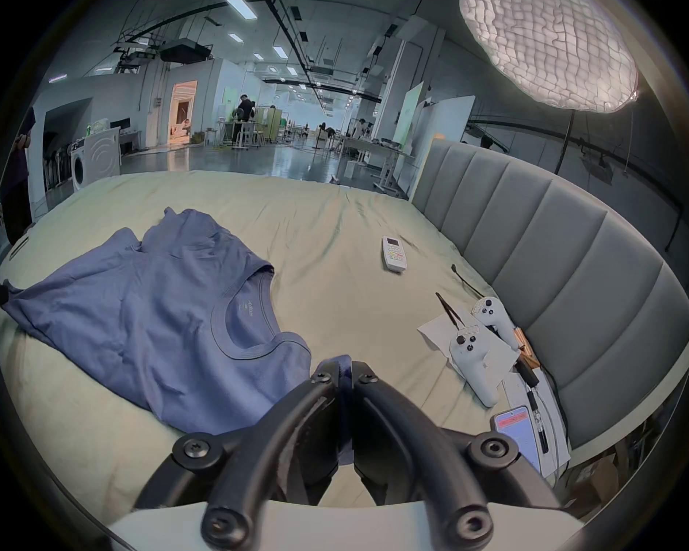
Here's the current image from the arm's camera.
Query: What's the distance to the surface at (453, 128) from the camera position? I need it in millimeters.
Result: about 1952mm
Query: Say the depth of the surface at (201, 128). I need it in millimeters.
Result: about 4255mm
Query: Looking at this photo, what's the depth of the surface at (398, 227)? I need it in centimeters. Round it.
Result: about 62cm
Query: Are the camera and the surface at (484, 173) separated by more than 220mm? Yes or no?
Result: yes
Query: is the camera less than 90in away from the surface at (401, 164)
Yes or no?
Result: no
